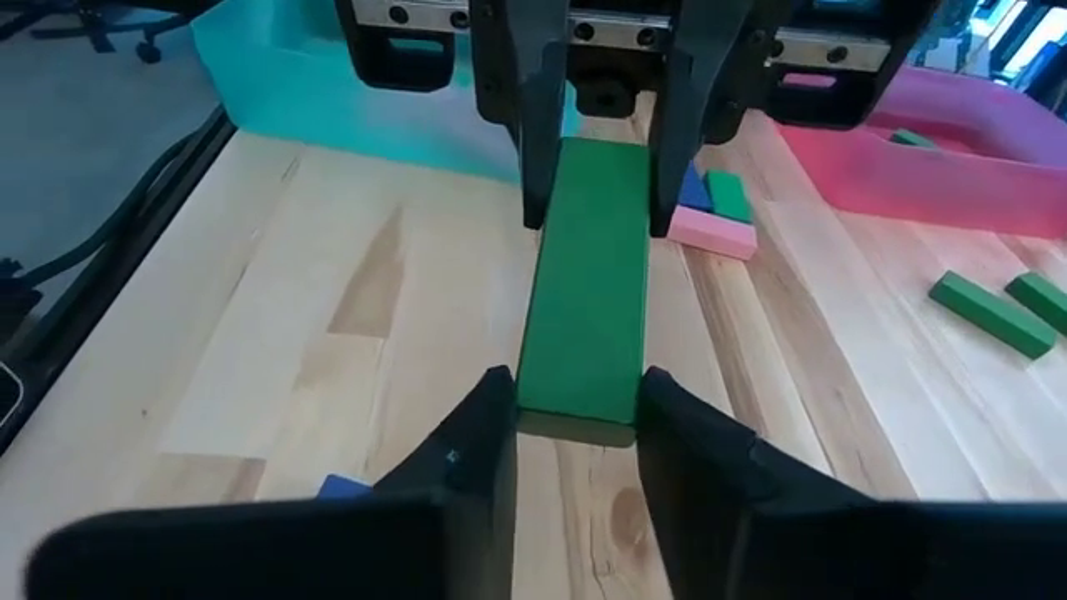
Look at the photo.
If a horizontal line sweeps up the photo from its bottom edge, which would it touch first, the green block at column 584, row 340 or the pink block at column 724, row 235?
the green block
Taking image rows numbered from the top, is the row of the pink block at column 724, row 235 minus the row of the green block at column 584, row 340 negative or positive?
negative
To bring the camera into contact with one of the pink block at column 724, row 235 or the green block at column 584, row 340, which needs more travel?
the pink block
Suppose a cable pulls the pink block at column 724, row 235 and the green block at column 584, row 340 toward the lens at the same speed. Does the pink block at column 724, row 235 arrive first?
no
